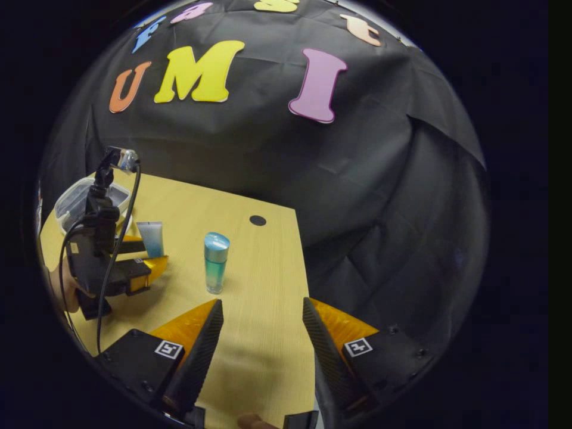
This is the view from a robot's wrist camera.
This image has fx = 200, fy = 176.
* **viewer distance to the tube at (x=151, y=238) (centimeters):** 27.5
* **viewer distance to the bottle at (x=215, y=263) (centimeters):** 29.1
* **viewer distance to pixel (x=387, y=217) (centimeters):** 82.1
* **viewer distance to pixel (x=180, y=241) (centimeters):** 44.4
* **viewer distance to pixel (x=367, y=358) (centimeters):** 5.7
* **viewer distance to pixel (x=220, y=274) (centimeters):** 31.2
